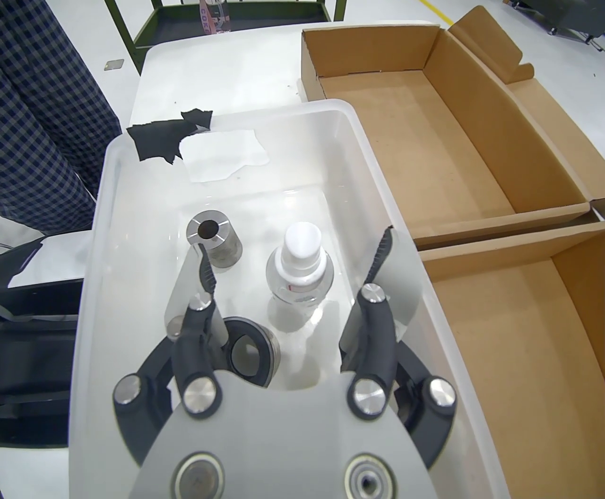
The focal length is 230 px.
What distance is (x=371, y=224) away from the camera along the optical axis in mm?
164

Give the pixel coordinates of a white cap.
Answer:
(301, 265)

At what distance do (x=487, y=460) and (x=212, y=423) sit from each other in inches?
4.90

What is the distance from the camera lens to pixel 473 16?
0.277 metres

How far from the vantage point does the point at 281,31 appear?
40.8 cm

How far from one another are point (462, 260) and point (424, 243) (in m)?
0.034

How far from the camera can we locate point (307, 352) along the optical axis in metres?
0.195

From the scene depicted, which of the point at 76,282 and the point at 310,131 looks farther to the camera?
the point at 76,282

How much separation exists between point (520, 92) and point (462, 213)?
1.141ft

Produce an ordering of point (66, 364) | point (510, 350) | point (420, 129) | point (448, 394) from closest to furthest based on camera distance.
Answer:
1. point (448, 394)
2. point (510, 350)
3. point (420, 129)
4. point (66, 364)

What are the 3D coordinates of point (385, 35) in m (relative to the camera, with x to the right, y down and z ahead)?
(0.132, -0.290, 0.296)

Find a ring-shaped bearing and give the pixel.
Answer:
(248, 353)

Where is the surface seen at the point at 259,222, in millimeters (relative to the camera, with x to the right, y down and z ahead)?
(-38, -20, 247)

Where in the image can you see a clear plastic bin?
(369, 158)

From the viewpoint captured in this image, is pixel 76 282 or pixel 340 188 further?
pixel 76 282

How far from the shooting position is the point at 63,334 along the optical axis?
1.533 ft

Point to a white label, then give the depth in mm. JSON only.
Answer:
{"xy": [221, 153], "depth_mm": 200}

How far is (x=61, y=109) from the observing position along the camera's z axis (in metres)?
0.480

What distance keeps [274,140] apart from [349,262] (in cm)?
13.4

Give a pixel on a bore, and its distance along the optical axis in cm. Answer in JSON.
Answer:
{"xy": [213, 238], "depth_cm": 18.6}

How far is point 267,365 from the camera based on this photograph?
0.426 ft

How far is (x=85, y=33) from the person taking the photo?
1.594 m
